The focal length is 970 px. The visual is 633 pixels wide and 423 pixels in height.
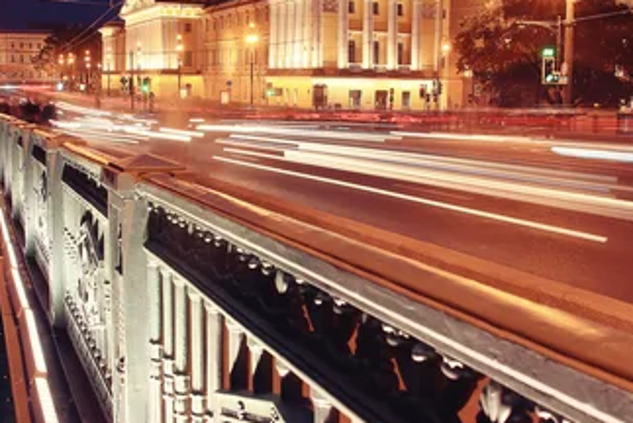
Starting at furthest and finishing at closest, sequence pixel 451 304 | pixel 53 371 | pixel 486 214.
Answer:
pixel 486 214, pixel 53 371, pixel 451 304

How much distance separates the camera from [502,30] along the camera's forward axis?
58.5m

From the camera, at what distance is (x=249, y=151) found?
30.5 meters

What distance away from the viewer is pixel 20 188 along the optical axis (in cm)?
1150

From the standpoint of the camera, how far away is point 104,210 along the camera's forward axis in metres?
4.77

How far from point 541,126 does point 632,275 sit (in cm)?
2453

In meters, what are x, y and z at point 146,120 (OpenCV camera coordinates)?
(-8.92, -4.78, 51.28)

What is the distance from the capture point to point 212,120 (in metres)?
50.3

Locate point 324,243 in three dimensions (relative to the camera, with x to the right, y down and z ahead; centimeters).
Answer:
(2, 8, 237)

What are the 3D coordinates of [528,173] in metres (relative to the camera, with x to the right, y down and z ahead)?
(4.47, -0.81, 20.32)

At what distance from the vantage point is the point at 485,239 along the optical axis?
12844 millimetres

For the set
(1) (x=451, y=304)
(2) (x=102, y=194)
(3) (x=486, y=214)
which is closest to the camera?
(1) (x=451, y=304)

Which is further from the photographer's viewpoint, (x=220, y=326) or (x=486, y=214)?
(x=486, y=214)

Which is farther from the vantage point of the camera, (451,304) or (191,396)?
(191,396)

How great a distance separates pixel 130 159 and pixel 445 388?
10.2ft

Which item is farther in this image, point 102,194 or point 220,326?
point 102,194

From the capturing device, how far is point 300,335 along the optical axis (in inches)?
97.2

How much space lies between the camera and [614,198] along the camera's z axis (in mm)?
16611

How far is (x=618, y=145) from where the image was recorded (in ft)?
79.4

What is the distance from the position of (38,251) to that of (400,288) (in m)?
8.21

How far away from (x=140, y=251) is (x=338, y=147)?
25077 millimetres

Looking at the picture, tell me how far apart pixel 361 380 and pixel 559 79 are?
28.9 m

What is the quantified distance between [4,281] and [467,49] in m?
54.9
